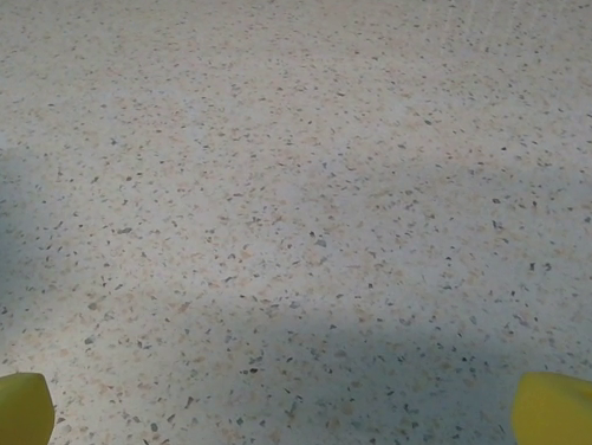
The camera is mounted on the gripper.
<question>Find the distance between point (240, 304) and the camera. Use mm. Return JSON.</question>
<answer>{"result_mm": 206}</answer>
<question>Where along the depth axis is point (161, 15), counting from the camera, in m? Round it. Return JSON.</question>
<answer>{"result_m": 0.38}</answer>
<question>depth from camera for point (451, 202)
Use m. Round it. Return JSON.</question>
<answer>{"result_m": 0.24}</answer>
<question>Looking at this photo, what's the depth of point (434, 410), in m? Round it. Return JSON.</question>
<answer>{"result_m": 0.17}</answer>
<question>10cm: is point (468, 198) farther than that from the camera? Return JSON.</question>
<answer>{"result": true}</answer>
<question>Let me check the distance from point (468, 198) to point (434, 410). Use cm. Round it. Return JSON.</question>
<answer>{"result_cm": 11}</answer>
